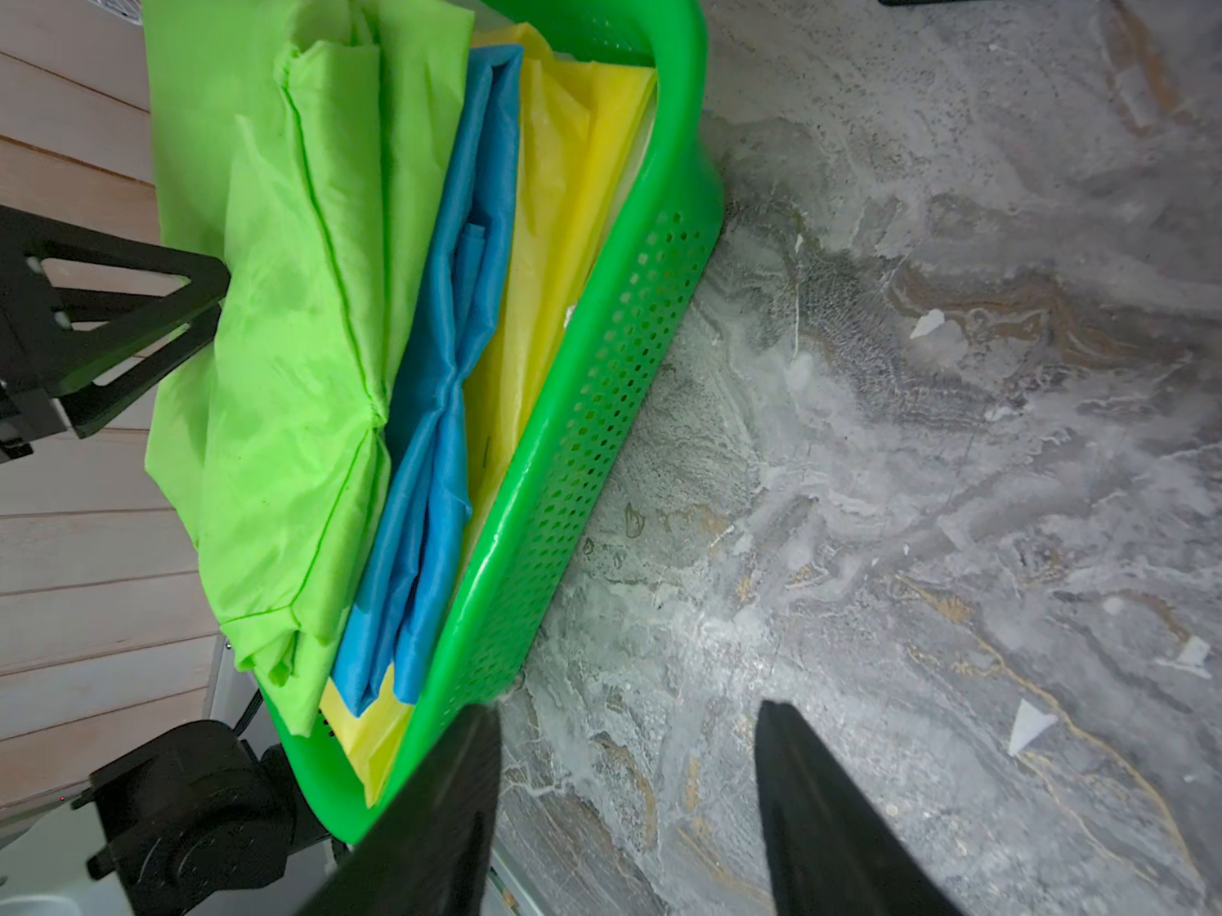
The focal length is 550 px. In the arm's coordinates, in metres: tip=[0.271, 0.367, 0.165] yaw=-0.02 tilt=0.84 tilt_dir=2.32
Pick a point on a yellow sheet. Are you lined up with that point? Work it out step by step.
Yellow sheet: pixel (557, 189)
Spot straight below the gripper: (879, 596)
Error right in the picture ≈ -0.077 m
Error up in the picture ≈ 0.135 m
Picture right, in the arm's axes = (cos(yaw), sin(yaw)) = (cos(-0.02), sin(-0.02)) = (1.000, -0.020)
Picture up, in the arm's axes = (-sin(yaw), cos(yaw)) = (0.020, 1.000)
Move = error right × picture right + error up × picture up = -0.077 × (1.000, -0.020) + 0.135 × (0.020, 1.000) = (-0.074, 0.137) m
Target = tip + move = (0.271, 0.367) + (-0.074, 0.137) = (0.197, 0.504) m
Length of the move = √((-0.074)² + 0.137²) = 0.156 m
Lined up (within 0.02 m)? 0.156 ≥ 0.02, so no
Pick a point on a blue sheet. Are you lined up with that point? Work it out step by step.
Blue sheet: pixel (439, 412)
Spot straight below the gripper: (879, 596)
Error right in the picture ≈ -0.112 m
Error up in the picture ≈ 0.062 m
Picture right, in the arm's axes = (cos(yaw), sin(yaw)) = (cos(-0.02), sin(-0.02)) = (1.000, -0.020)
Picture up, in the arm's axes = (-sin(yaw), cos(yaw)) = (0.020, 1.000)
Move = error right × picture right + error up × picture up = -0.112 × (1.000, -0.020) + 0.062 × (0.020, 1.000) = (-0.111, 0.064) m
Target = tip + move = (0.271, 0.367) + (-0.111, 0.064) = (0.160, 0.431) m
Length of the move = √((-0.111)² + 0.064²) = 0.128 m
Lined up (within 0.02 m)? 0.128 ≥ 0.02, so no
